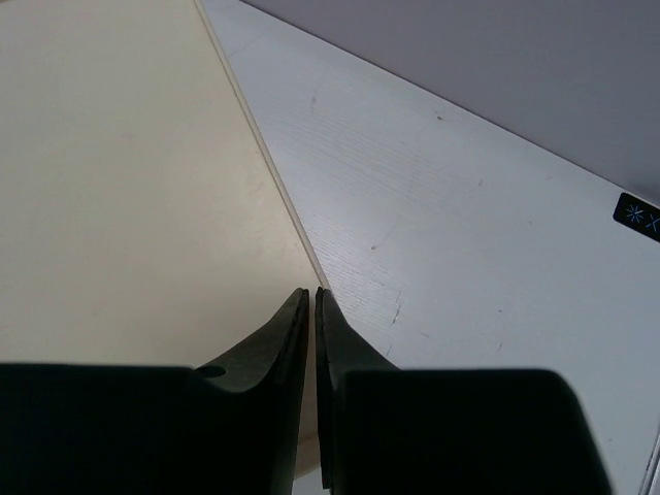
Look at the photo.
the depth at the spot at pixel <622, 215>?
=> From the viewpoint of this photo, the spot at pixel <622, 215> is 416 millimetres away.
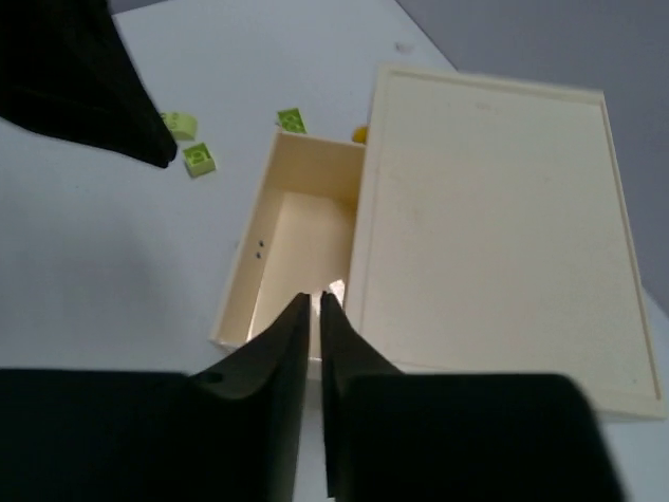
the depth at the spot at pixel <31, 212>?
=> From the viewpoint of this photo, the spot at pixel <31, 212> is 508 millimetres away.
